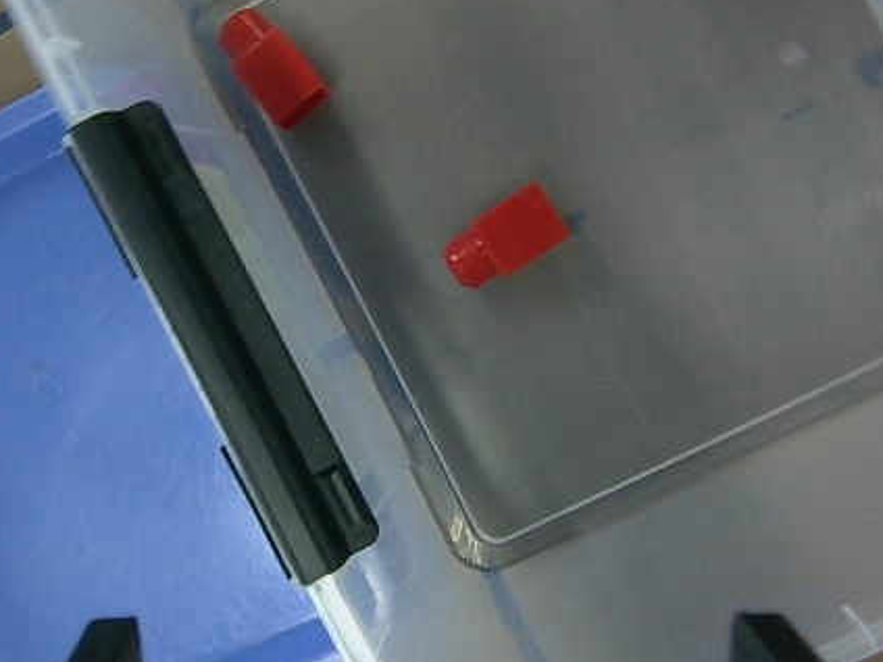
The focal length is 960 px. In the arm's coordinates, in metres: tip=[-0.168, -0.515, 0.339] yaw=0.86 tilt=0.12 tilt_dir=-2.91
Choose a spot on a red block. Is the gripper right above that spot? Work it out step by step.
Red block: pixel (521, 227)
Going straight down, the gripper lands at: (457, 366)
Gap right in the image: about 0.032 m
Gap up in the image: about 0.070 m
Image right, in the arm's axes = (cos(yaw), sin(yaw)) = (cos(0.86), sin(0.86)) = (0.652, 0.758)
Image up, in the arm's axes = (-sin(yaw), cos(yaw)) = (-0.758, 0.652)
Move = gap right * image right + gap up * image up = 0.032 * (0.652, 0.758) + 0.070 * (-0.758, 0.652) = (-0.032, 0.070) m
New position = tip + move = (-0.168, -0.515) + (-0.032, 0.070) = (-0.200, -0.445) m
Length of the move = sqrt((-0.032)^2 + 0.070^2) = 0.077 m
Lined up (within 0.02 m)? 0.077 >= 0.02, so no
